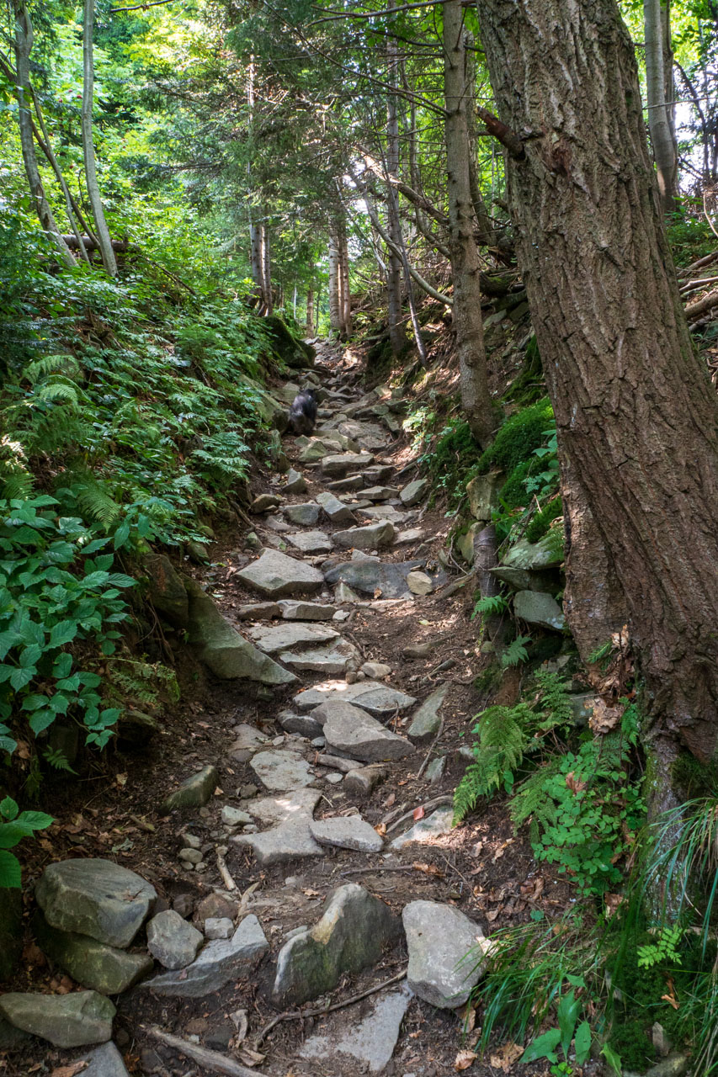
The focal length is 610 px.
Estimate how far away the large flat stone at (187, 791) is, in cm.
353.1
